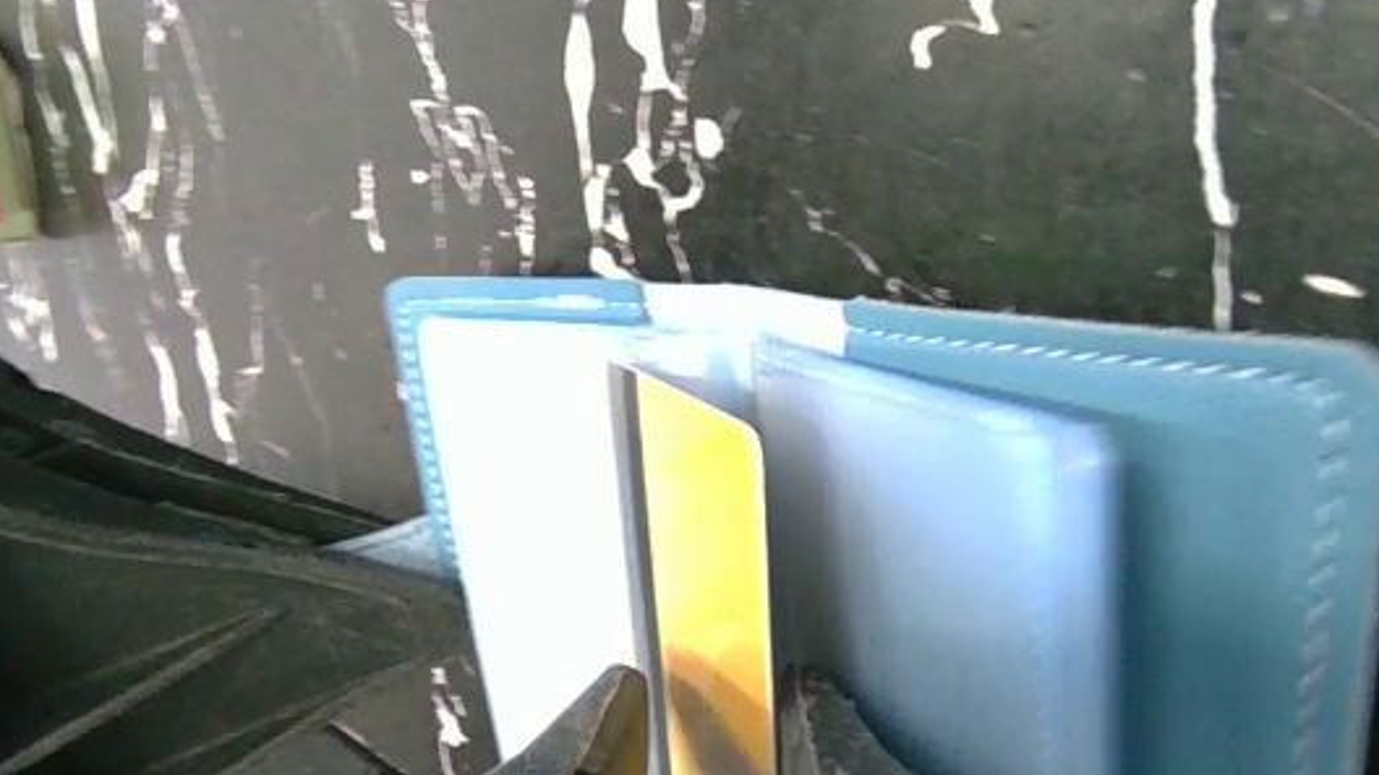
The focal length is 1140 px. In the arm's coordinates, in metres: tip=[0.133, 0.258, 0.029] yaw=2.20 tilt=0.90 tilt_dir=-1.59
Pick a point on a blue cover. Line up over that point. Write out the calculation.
Blue cover: at (938, 486)
Where the gripper would land: (712, 688)
Gap right in the image ≈ 0.033 m
Gap up in the image ≈ 0.034 m
Image right, in the arm's axes = (cos(yaw), sin(yaw)) = (cos(2.20), sin(2.20)) = (-0.589, 0.808)
Image up, in the arm's axes = (-sin(yaw), cos(yaw)) = (-0.808, -0.589)
Move = gap right × image right + gap up × image up = 0.033 × (-0.589, 0.808) + 0.034 × (-0.808, -0.589) = (-0.047, 0.007) m
New position = tip + move = (0.133, 0.258) + (-0.047, 0.007) = (0.086, 0.265) m
Distance to move = √((-0.047)² + 0.007²) = 0.048 m
Lined up to begin with (within 0.02 m)? 0.048 ≥ 0.02, so no
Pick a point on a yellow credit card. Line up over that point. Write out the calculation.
Yellow credit card: at (698, 442)
Where the gripper would land: (712, 688)
Gap right in the image ≈ -0.002 m
Gap up in the image ≈ 0.033 m
Image right, in the arm's axes = (cos(yaw), sin(yaw)) = (cos(2.20), sin(2.20)) = (-0.589, 0.808)
Image up, in the arm's axes = (-sin(yaw), cos(yaw)) = (-0.808, -0.589)
Move = gap right × image right + gap up × image up = -0.002 × (-0.589, 0.808) + 0.033 × (-0.808, -0.589) = (-0.025, -0.021) m
New position = tip + move = (0.133, 0.258) + (-0.025, -0.021) = (0.108, 0.237) m
Distance to move = √((-0.025)² + (-0.021)²) = 0.033 m
Lined up to begin with (within 0.02 m)? 0.033 ≥ 0.02, so no
